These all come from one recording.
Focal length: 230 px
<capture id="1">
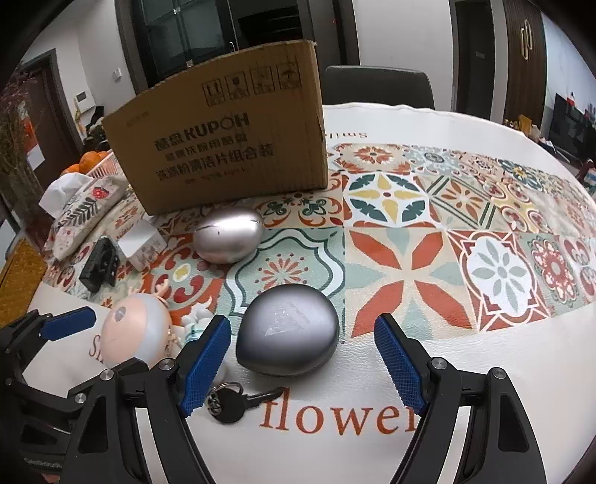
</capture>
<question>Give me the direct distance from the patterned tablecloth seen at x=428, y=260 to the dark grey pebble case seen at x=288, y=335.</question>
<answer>117 millimetres</answer>
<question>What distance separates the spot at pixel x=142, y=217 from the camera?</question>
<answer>259 millimetres</answer>
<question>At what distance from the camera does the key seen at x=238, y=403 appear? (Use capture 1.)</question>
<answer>104 millimetres</answer>
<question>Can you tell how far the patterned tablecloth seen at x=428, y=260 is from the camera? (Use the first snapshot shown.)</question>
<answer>154 millimetres</answer>
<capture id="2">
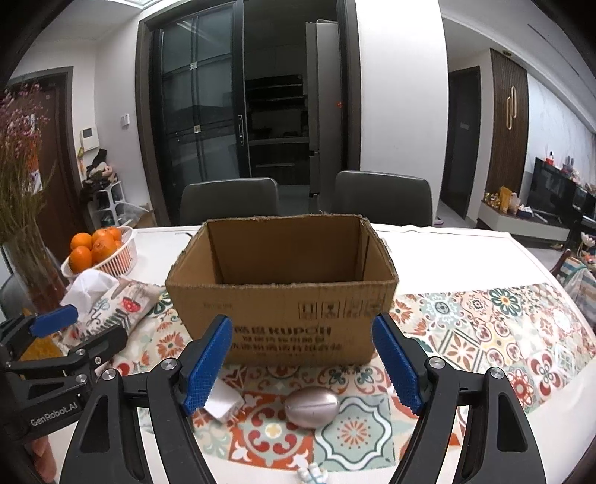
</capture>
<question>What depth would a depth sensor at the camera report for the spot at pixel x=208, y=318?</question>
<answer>221 millimetres</answer>
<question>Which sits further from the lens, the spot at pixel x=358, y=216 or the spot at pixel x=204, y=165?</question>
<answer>The spot at pixel x=204, y=165</answer>
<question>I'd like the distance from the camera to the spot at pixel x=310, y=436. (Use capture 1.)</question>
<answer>93 millimetres</answer>
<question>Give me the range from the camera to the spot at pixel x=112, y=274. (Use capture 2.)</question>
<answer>408 millimetres</answer>
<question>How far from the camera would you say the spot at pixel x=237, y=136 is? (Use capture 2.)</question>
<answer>1313 millimetres</answer>
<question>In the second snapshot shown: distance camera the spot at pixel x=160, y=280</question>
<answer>440 millimetres</answer>
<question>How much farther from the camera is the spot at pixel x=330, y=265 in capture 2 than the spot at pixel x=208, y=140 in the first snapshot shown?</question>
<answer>175 millimetres</answer>
